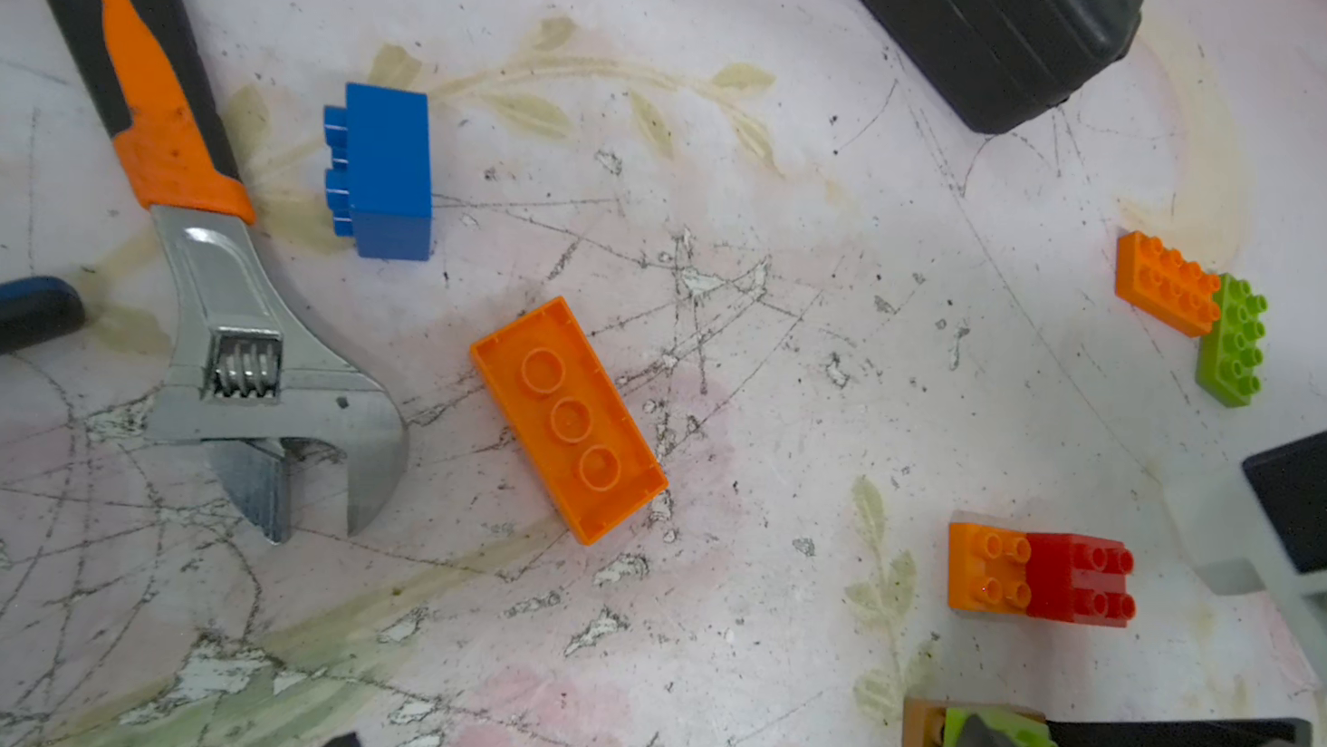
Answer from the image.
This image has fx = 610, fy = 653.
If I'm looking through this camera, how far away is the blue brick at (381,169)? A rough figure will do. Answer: 151mm.
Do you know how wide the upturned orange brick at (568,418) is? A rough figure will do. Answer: 33mm.
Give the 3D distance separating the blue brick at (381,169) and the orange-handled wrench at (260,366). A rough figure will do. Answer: 56mm.
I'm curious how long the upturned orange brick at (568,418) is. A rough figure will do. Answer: 64mm.
